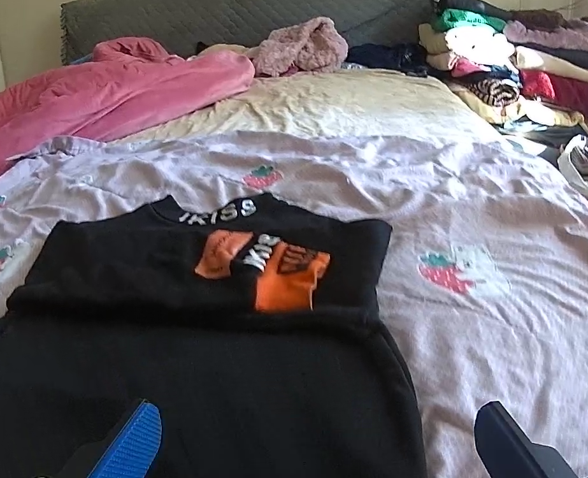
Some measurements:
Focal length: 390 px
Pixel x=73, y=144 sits 0.813m from the camera.
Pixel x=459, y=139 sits 0.801m from the camera.
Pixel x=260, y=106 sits 1.078m from the camera.
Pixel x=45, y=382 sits 0.252m from the camera.
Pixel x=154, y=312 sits 0.314m from the camera.
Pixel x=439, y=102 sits 1.091m from the camera.
